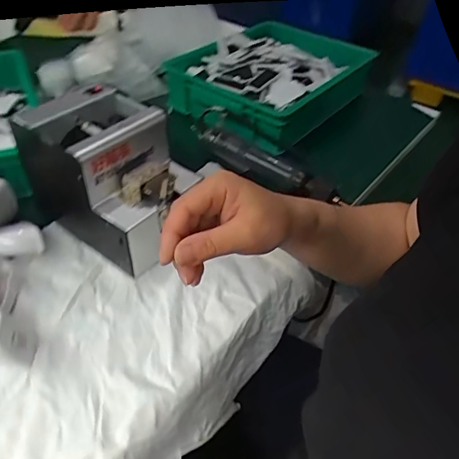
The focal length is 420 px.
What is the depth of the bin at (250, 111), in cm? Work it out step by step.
Endpoints: (164, 61), (336, 112)
Actual span ≈ 34.0 cm
Apparent span = √((336 - 164)² + (112 - 61)²) = 179 px
Depth = focal length · actual span / apparent span = 420 · 34.0 / 179 = 79.8 cm
